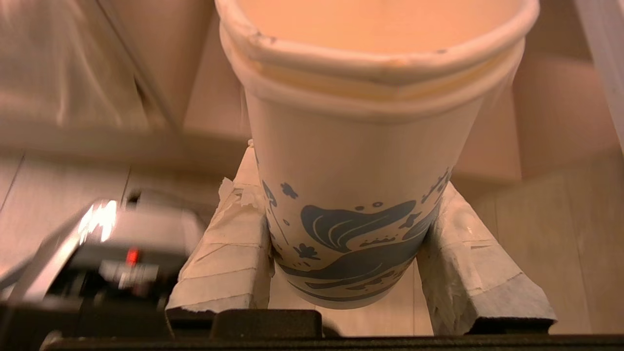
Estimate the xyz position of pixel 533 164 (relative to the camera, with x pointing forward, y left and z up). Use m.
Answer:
(0.747, -0.520, 0.030)

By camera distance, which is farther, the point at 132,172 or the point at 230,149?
the point at 132,172

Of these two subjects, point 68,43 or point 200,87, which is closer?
point 68,43

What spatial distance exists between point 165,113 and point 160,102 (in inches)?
1.65

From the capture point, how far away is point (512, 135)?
2.620 feet

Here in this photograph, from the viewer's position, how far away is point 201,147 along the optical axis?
782mm

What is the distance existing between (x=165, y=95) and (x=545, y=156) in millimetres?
813

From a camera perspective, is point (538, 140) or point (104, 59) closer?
point (104, 59)

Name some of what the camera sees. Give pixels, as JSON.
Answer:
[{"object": "cup", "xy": [356, 146]}]

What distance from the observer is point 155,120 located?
680mm

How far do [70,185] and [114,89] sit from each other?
574 mm

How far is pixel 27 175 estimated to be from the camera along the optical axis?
99.6 centimetres

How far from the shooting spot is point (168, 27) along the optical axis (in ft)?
1.75

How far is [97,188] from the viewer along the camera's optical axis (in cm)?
101.2

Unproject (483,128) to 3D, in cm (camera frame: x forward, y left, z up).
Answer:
(78.6, -42.1, 12.0)

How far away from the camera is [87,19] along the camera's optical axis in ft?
1.73

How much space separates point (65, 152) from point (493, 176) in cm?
120.7

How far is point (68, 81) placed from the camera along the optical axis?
0.61 meters
